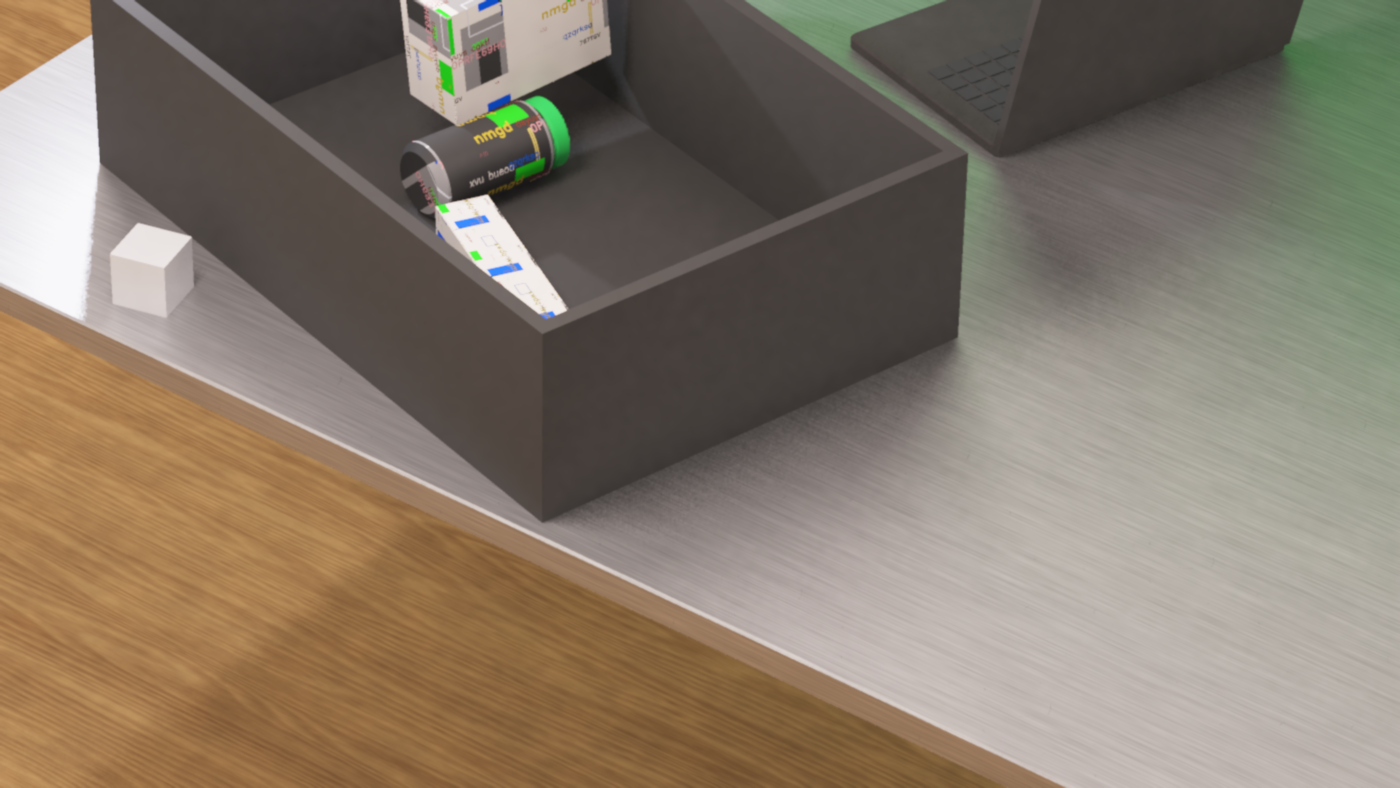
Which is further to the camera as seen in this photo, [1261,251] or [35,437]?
[35,437]

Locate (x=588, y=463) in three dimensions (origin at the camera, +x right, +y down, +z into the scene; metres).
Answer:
(-0.082, 0.051, 3.991)

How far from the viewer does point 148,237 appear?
4.202m

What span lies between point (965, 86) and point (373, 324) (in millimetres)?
629

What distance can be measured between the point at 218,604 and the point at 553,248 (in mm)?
936

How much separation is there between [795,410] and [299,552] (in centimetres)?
115.2

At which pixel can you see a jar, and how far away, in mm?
[485, 154], 4288 mm

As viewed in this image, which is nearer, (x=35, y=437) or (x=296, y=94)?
(x=296, y=94)

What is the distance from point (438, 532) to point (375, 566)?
3.13 inches

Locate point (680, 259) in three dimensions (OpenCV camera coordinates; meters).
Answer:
(-0.015, -0.106, 4.268)

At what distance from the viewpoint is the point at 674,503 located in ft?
13.164

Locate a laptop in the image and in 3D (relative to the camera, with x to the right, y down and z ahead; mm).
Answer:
(1065, 58), at (293, -269, 4348)

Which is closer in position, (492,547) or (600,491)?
(600,491)

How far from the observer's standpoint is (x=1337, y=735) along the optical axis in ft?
12.485

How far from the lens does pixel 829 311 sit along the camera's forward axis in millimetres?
4080

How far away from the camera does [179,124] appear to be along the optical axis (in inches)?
166.66

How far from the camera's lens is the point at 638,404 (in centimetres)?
399.4

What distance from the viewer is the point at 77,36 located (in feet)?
19.368

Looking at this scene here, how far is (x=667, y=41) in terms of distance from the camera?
14.285 feet
